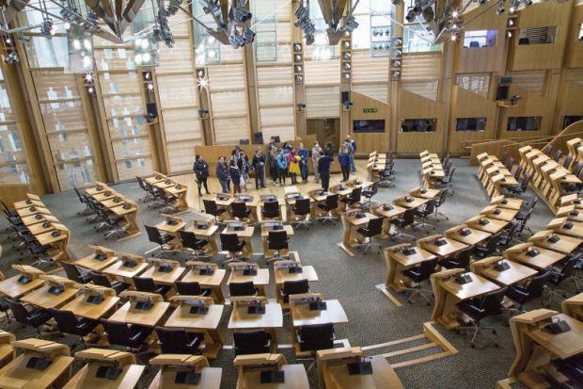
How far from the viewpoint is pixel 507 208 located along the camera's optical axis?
9.53 m

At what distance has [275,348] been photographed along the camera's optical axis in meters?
6.00

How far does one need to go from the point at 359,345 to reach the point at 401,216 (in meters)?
4.58

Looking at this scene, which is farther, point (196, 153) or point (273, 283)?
point (196, 153)

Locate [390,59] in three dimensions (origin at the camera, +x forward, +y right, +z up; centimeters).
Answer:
(1888, 512, 694)

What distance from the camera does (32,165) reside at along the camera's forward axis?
51.4 feet

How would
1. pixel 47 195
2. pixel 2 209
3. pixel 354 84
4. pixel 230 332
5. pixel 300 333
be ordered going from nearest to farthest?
pixel 300 333 → pixel 230 332 → pixel 2 209 → pixel 47 195 → pixel 354 84

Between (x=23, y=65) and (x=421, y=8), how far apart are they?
15384 mm

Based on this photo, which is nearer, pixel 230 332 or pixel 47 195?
pixel 230 332

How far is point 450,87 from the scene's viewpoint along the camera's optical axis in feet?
61.7

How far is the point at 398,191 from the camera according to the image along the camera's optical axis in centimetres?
1421

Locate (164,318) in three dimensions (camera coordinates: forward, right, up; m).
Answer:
(6.73, -2.35, -2.29)

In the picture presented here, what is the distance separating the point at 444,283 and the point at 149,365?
511cm

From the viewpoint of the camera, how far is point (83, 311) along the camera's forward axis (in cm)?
614

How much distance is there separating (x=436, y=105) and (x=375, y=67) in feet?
12.2

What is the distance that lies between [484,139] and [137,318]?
737 inches

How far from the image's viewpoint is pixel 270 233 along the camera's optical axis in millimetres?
8836

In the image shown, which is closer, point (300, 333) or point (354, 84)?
point (300, 333)

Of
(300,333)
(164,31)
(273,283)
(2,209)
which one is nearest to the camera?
(300,333)

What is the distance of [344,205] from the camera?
12.3 m

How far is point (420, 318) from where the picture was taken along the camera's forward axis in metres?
6.82

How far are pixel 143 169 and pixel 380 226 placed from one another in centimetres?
1323

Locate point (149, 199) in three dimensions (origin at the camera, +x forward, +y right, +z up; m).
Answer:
(14.69, -5.72, -0.19)
